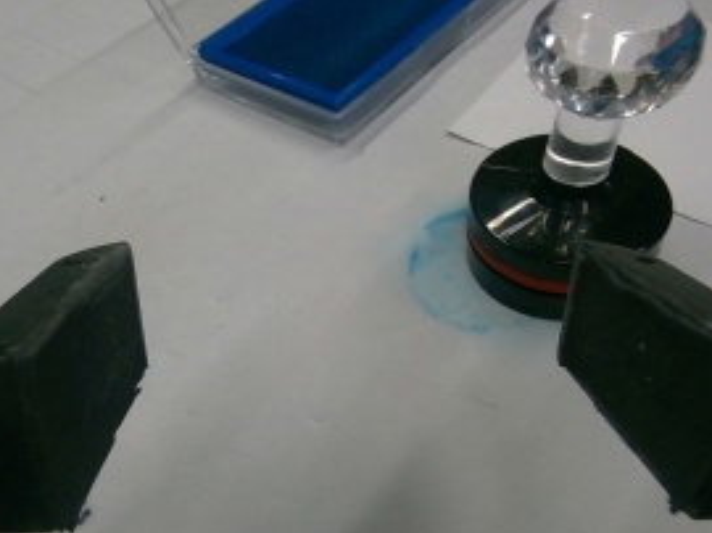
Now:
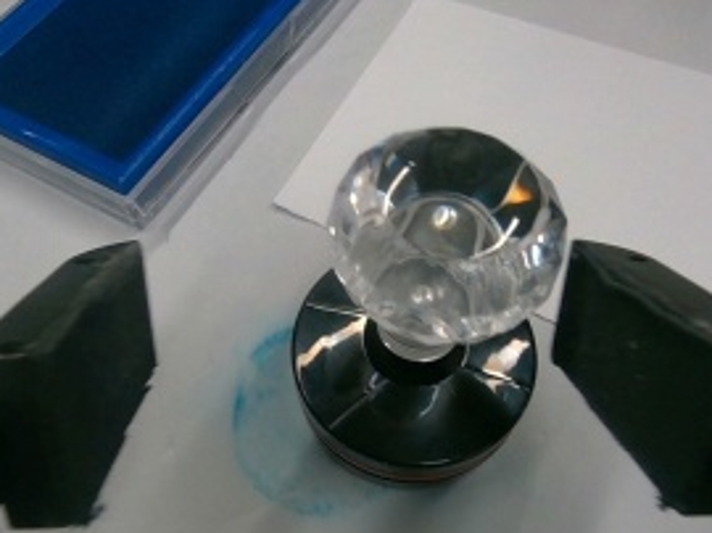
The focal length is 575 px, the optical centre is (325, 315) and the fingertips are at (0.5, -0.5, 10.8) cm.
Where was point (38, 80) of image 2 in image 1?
[275, 45]
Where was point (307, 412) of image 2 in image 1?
[471, 262]
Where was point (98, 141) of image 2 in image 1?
[318, 80]
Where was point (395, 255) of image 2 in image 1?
[574, 63]
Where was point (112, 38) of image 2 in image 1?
[330, 20]
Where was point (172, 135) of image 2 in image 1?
[375, 75]
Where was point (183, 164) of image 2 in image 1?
[378, 103]
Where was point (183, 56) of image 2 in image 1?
[384, 30]
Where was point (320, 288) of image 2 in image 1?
[495, 158]
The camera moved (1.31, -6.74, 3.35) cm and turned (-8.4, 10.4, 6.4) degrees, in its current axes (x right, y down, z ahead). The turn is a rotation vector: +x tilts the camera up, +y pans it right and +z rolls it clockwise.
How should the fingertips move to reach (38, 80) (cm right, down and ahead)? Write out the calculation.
Same point in image 1: (275, 45)
Lens distortion: small
Without the rotation = (275, 45) rotated by (8.4, -10.4, -6.4) degrees = (118, -65)
Disparity in y = -65 - 80 = -145 px
Pixels from centre = -65 - 315 = -380 px
Depth = (focal length × move down - pixels from centre × move ahead) / disparity = (575 × (-6.74) - (-380) × 3.35) / (-145) = (-3875.5 - (-1273)) / (-145) = -2602.5 / (-145) = 17.9 cm
Right of the camera = (x - centre x) × depth / focal length = (38 - 325) × 17.9 / 575 = -8.9 cm
Down from the camera = (y - centre y) × depth / focal length = (80 - 315) × 17.9 / 575 = -7.3 cm
Offset = (right, down, depth) - fingertips = (-8.9, -7.3, 17.9) - (0.5, -0.5, 10.8) = (-9.4, -6.8, 7.1) cm
Between the fingers? no
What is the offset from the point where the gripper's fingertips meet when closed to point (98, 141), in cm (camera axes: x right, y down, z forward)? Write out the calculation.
Same point in image 1: (318, 80)
Lens distortion: small
Without the rotation = (318, 80) rotated by (8.4, -10.4, -6.4) degrees = (173, -24)
Disparity in y = -24 - 141 = -165 px
Pixels from centre = -24 - 315 = -339 px
Depth = (focal length × move down - pixels from centre × move ahead) / disparity = (575 × (-6.74) - (-339) × 3.35) / (-165) = (-3875.5 - (-1135.65)) / (-165) = -2739.85 / (-165) = 16.6 cm
Right of the camera = (x - centre x) × depth / focal length = (98 - 325) × 16.6 / 575 = -6.6 cm
Down from the camera = (y - centre y) × depth / focal length = (141 - 315) × 16.6 / 575 = -5.0 cm
Offset = (right, down, depth) - fingertips = (-6.6, -5.0, 16.6) - (0.5, -0.5, 10.8) = (-7.1, -4.5, 5.8) cm
Between the fingers? no
